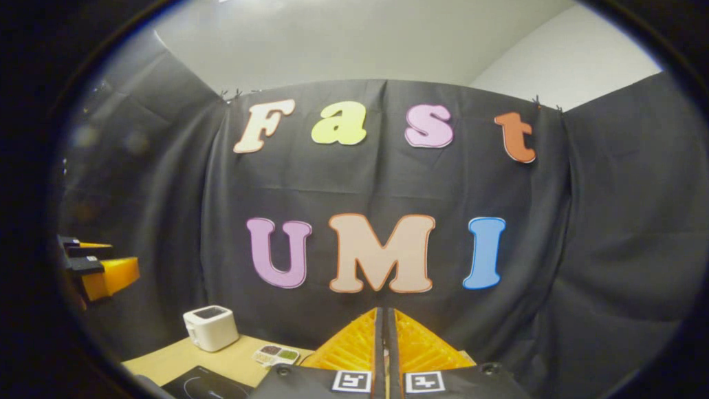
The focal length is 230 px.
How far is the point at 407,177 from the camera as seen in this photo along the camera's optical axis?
75.0cm

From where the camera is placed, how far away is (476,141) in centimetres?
73.4

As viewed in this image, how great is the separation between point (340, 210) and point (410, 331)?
676 millimetres

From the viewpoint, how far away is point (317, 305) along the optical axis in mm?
742

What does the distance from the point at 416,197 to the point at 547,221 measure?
1.786ft

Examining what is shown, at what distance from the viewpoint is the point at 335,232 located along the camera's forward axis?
2.496 ft

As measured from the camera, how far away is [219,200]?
857 mm

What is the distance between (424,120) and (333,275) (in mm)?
740

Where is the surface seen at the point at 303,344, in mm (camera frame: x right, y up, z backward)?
(-244, -678, -727)

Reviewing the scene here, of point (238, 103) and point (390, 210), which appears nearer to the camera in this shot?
point (390, 210)

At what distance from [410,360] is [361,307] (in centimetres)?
73.7

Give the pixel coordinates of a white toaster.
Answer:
[209, 327]

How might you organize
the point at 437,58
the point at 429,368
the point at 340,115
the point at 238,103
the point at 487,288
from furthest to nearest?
the point at 437,58 > the point at 238,103 > the point at 340,115 > the point at 487,288 > the point at 429,368

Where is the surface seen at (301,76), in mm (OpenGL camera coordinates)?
(-560, 1363, -1810)

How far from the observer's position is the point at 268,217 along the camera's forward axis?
0.81 metres

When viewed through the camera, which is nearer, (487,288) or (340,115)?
(487,288)

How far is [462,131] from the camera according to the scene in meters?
0.75

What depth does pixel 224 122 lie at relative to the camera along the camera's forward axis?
93.7 centimetres
